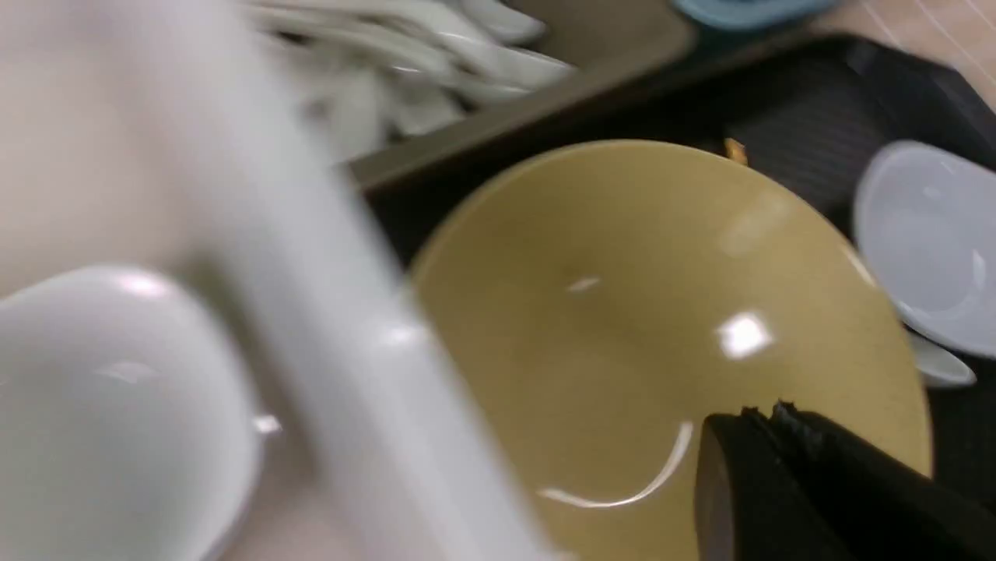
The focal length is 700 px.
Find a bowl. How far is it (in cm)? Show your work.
Position in the image: (648, 297)
Edges: (481, 408), (863, 267)
Apparent span = √((863 − 481)² + (408 − 267)²) = 407 px
True span ≈ 18.2 cm
Depth = focal length × true span / apparent span = 700 × 18.2 / 407 = 31.3 cm
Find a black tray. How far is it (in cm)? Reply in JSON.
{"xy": [821, 102], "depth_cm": 48.0}
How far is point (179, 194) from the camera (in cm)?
33.5
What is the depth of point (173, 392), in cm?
27.7
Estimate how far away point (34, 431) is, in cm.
27.0
